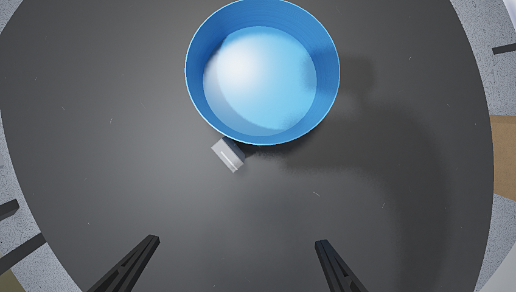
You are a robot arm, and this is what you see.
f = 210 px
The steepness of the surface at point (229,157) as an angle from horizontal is 0 degrees.
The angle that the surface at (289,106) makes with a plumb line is 90 degrees.
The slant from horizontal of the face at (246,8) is 89 degrees.
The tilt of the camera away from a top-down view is 7 degrees.
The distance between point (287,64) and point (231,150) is 119 mm.
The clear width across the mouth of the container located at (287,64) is 134 mm.
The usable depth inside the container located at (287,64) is 60 mm.
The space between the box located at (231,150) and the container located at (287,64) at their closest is 5 mm.
